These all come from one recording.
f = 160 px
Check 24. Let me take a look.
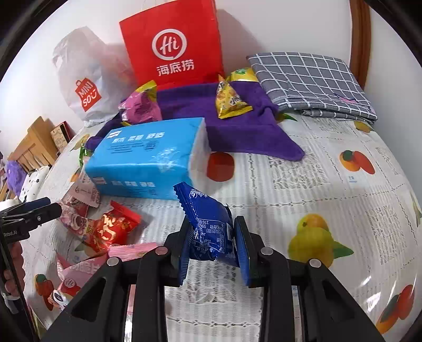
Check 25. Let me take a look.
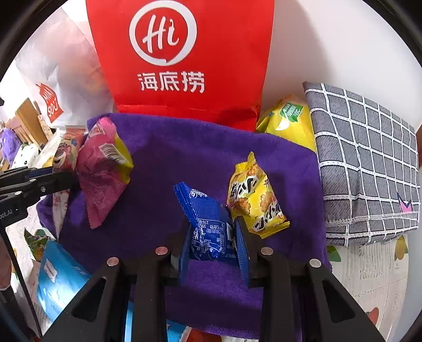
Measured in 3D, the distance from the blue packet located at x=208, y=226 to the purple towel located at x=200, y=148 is 13.7 cm.
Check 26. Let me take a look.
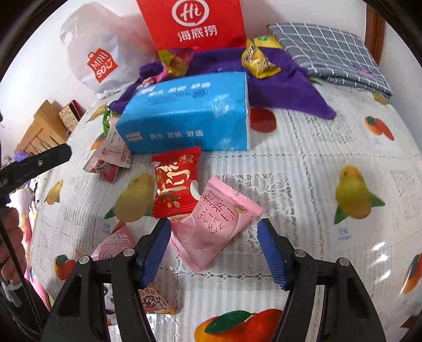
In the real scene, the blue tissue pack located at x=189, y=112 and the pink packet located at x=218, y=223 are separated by 10.2 cm, point to point.
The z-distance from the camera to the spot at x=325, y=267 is 6.0 cm.
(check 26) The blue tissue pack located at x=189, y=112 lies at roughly 14.2 cm from the camera.
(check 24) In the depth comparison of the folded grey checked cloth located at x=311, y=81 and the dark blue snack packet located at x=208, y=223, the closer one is the dark blue snack packet.
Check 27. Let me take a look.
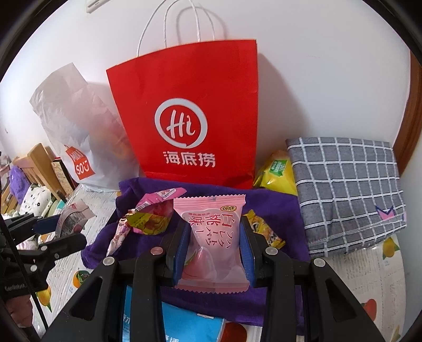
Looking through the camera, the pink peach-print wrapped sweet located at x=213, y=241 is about 9.7 cm away.
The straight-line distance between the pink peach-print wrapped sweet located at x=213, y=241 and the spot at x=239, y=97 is 17.2 cm.
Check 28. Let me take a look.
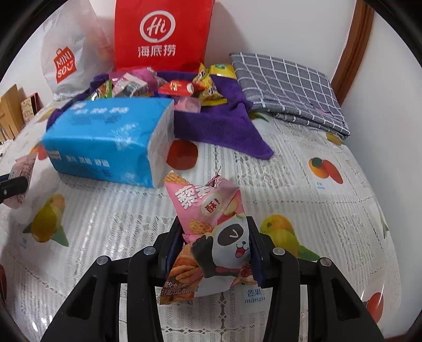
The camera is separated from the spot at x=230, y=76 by 32.3 cm.
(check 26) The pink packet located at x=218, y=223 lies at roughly 12.0 cm from the camera.
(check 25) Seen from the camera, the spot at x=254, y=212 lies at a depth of 13.1 cm.
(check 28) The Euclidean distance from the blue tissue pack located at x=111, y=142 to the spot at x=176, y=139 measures 10.1 cm.
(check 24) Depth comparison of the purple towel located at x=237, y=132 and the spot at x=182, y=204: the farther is the purple towel located at x=237, y=132.
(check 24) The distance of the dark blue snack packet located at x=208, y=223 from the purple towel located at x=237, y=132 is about 14.4 cm.
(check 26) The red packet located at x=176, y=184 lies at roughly 14.6 cm from the camera.
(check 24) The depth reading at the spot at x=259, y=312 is 9.7 cm.
